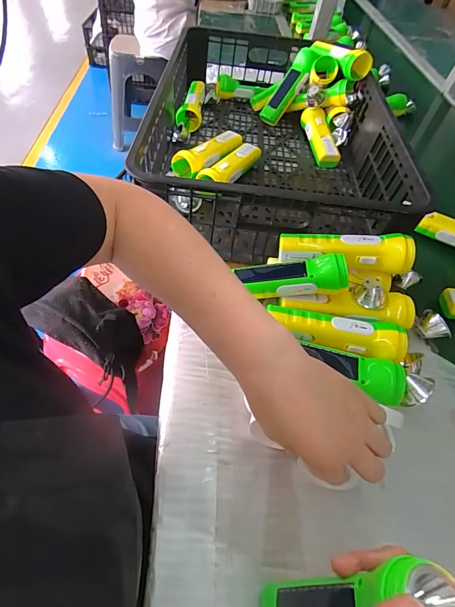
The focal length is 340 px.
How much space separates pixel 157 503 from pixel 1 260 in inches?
10.36

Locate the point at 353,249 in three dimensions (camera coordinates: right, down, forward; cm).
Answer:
(15.3, -6.9, 42.2)

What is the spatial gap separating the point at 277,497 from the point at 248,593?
0.244 ft

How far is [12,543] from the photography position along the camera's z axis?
158 millimetres

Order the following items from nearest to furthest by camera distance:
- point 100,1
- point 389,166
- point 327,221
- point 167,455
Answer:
point 167,455
point 389,166
point 327,221
point 100,1

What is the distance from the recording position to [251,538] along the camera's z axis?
0.327m

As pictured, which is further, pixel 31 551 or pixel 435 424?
pixel 435 424

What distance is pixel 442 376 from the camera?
1.384 feet

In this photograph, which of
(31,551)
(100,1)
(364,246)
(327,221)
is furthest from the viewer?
(100,1)

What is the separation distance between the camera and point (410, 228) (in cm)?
42.0

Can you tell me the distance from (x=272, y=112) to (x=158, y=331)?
1.657ft

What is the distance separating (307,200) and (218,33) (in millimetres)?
497

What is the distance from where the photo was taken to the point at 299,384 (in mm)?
261

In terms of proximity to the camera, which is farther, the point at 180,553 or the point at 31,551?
the point at 180,553

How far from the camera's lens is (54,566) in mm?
167

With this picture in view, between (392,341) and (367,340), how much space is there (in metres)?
0.026

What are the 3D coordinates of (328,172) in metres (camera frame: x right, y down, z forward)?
(0.186, -0.247, 0.620)

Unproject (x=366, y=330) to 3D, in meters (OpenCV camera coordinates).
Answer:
(0.157, 0.028, 0.401)

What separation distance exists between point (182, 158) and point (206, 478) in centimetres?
46.9

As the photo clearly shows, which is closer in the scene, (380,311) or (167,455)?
(167,455)

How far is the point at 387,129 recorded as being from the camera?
50.1 centimetres

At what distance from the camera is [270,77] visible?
2.348 ft

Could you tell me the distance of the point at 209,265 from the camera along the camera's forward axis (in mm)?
285
